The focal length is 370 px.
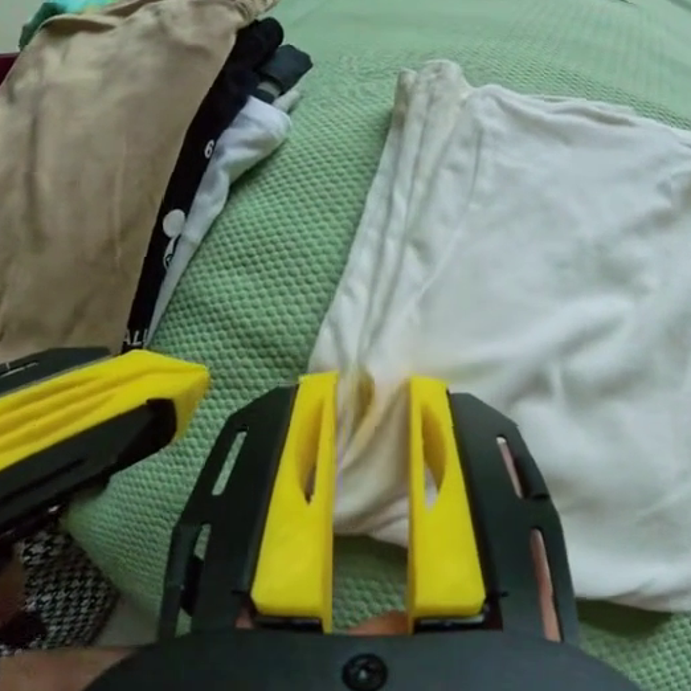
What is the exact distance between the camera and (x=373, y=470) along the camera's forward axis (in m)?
0.16

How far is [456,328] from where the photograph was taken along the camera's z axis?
0.597 feet

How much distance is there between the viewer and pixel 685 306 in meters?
0.14

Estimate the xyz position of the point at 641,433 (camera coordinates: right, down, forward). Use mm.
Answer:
(148, 40, 144)

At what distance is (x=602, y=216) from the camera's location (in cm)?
17.3

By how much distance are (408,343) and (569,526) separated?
0.12 m

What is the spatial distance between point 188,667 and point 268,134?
29.7 centimetres

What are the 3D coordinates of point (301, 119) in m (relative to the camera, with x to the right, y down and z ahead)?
(-0.040, -0.190, 0.284)

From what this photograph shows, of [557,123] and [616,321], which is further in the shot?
[557,123]

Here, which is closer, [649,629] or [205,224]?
[649,629]

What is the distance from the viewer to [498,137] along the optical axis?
198 millimetres

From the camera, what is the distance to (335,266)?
222 millimetres

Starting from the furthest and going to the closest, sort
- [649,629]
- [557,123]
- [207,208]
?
[207,208] > [557,123] > [649,629]

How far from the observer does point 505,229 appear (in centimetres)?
18.8

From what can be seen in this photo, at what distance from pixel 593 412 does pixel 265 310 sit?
0.640 ft

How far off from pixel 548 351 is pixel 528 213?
80mm

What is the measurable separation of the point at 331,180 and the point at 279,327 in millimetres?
109

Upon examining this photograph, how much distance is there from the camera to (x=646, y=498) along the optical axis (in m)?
0.13

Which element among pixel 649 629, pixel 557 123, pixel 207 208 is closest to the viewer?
pixel 649 629

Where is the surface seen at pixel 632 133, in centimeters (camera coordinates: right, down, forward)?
(18.6, -15.1, 18.0)

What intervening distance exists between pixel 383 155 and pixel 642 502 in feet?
0.83

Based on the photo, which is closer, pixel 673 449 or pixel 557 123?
pixel 673 449

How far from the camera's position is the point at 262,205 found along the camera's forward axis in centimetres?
25.6
